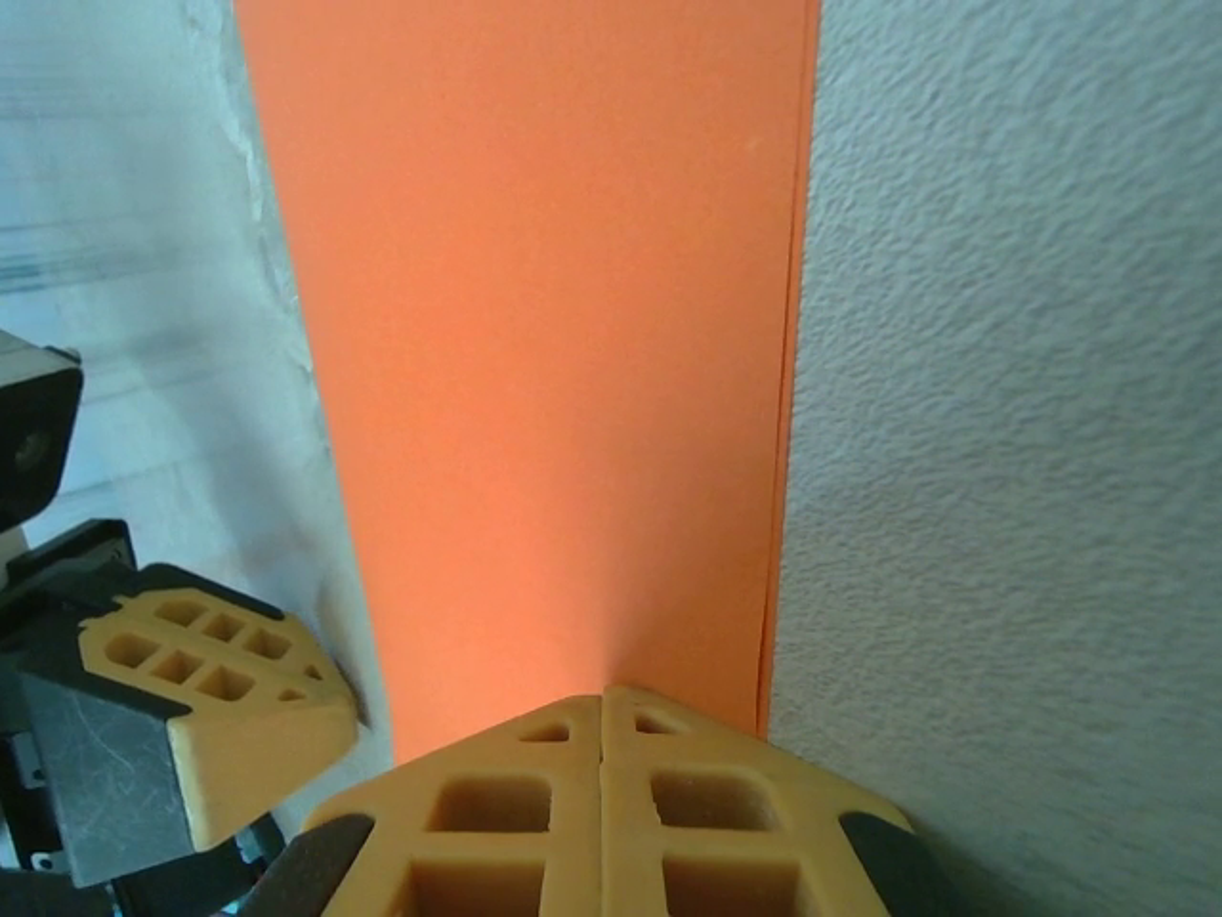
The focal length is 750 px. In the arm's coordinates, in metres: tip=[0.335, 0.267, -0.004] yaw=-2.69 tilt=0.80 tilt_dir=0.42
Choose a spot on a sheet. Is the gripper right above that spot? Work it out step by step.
Sheet: at (554, 344)
Where the gripper would land: (611, 725)
Error right in the image ≈ -0.006 m
Error up in the image ≈ 0.049 m
Image right, in the arm's axes = (cos(yaw), sin(yaw)) = (cos(-2.69), sin(-2.69)) = (-0.900, -0.436)
Image up, in the arm's axes = (-sin(yaw), cos(yaw)) = (0.436, -0.900)
Move = error right × image right + error up × image up = -0.006 × (-0.900, -0.436) + 0.049 × (0.436, -0.900) = (0.027, -0.041) m
New position = tip + move = (0.335, 0.267) + (0.027, -0.041) = (0.362, 0.226) m
Distance to move = √(0.027² + (-0.041)²) = 0.049 m
Lined up (within 0.02 m)? 0.049 ≥ 0.02, so no
